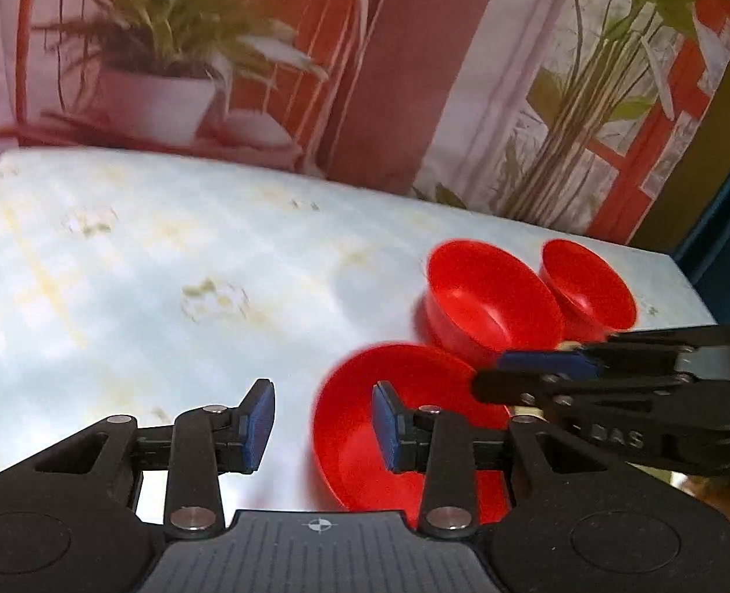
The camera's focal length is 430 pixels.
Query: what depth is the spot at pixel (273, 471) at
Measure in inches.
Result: 8.8 inches
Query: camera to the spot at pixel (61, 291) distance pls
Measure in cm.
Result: 25.0 centimetres
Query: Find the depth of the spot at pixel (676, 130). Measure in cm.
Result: 48.7 centimetres
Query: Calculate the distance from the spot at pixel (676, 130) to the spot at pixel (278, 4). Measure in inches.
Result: 22.4 inches
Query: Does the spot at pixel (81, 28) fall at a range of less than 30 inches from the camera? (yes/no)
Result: yes
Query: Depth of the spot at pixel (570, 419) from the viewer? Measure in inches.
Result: 6.0 inches
